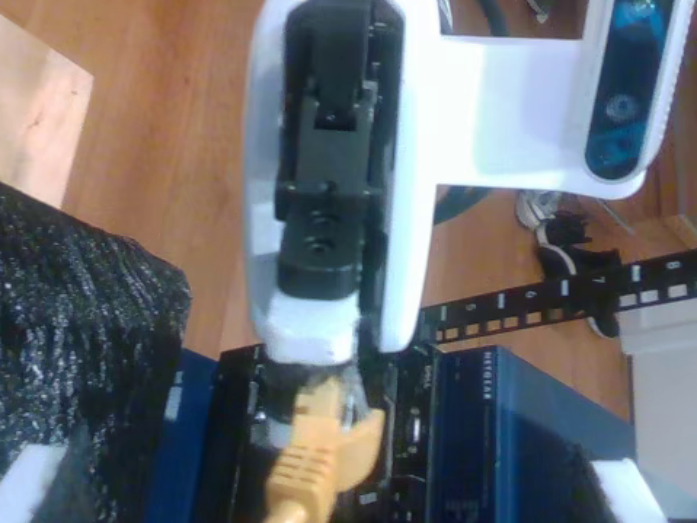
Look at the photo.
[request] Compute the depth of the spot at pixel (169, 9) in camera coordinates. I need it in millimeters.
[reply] 2147 millimeters
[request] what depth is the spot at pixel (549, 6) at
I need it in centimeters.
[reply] 392.7 centimeters
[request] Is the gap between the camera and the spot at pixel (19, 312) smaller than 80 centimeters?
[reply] Yes
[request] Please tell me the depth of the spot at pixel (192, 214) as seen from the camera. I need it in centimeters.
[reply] 207.4 centimeters
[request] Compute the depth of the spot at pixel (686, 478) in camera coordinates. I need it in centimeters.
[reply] 325.1 centimeters
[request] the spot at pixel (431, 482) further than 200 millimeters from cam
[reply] Yes
